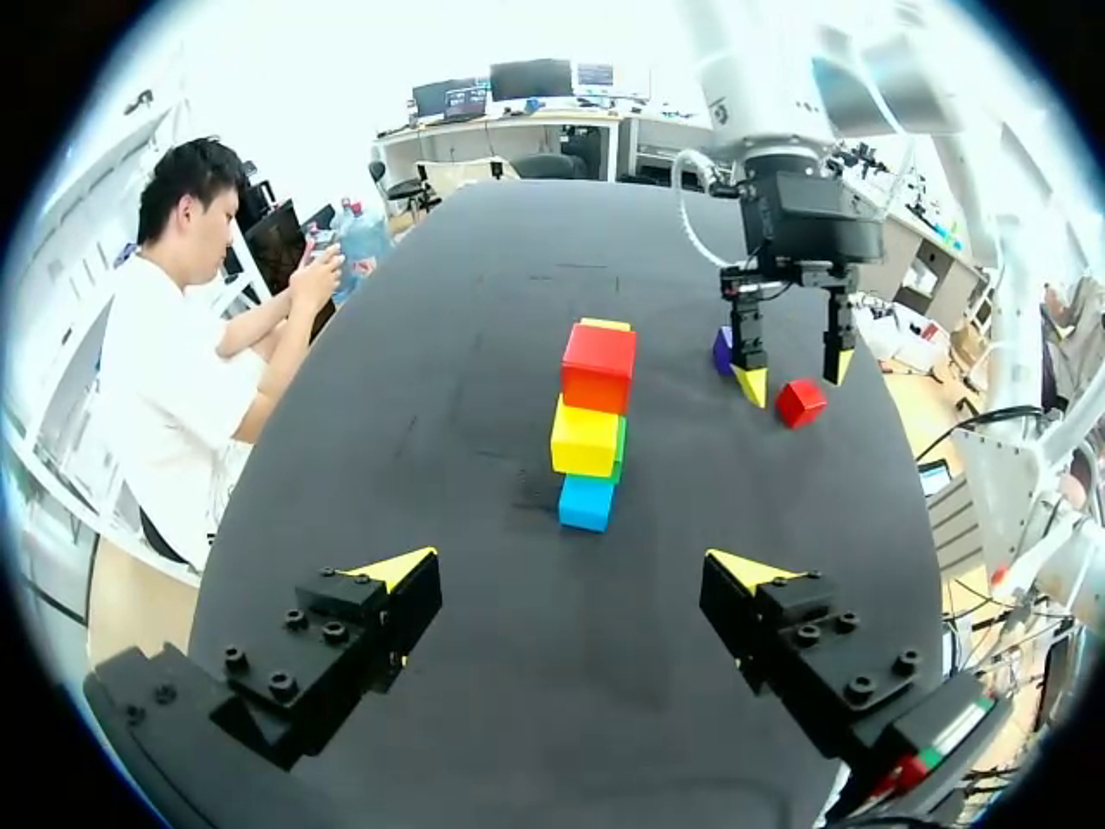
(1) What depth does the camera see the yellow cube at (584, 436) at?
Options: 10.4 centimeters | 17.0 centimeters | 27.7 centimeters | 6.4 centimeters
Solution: 17.0 centimeters
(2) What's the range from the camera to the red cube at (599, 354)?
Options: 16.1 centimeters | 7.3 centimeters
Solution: 16.1 centimeters
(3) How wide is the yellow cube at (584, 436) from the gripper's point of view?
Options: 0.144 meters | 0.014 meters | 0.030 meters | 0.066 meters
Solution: 0.030 meters
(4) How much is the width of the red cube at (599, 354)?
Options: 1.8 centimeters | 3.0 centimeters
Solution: 3.0 centimeters
